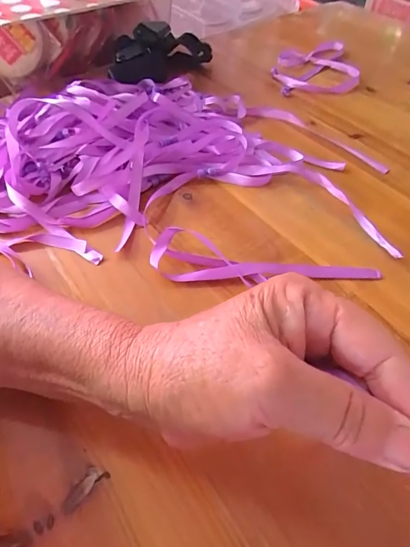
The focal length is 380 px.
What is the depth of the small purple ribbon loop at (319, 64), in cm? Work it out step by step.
Opposite edges: (275, 80), (353, 65)
Actual size ≈ 10.6 cm
Size in pixels = √((353 - 275)² + (80 - 65)²) = 79 px
Depth = focal length × actual size / size in pixels = 380 × 10.6 / 79 = 51.0 cm
